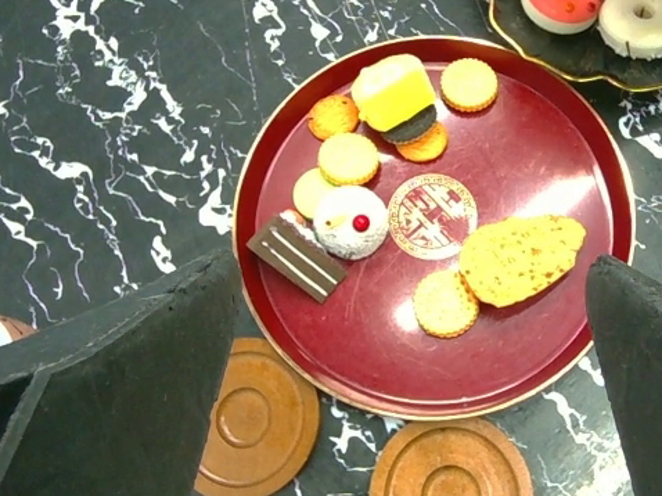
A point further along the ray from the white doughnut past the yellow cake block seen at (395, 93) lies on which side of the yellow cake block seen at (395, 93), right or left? Left
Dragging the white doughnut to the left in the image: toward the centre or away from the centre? Toward the centre
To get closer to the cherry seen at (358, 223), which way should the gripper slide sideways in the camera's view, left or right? Left
